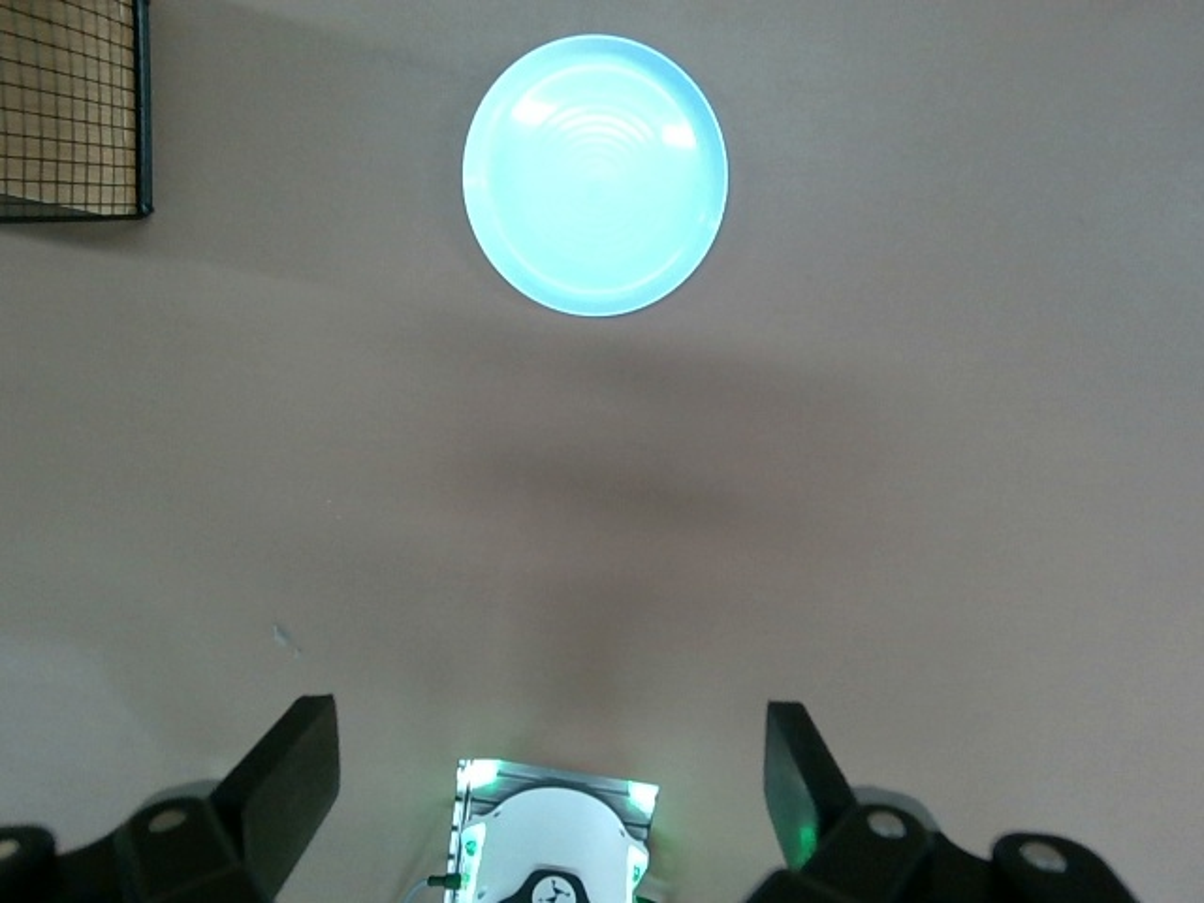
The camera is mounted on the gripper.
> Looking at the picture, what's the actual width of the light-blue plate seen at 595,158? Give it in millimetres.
185
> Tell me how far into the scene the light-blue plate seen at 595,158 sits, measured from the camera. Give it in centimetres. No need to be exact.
52
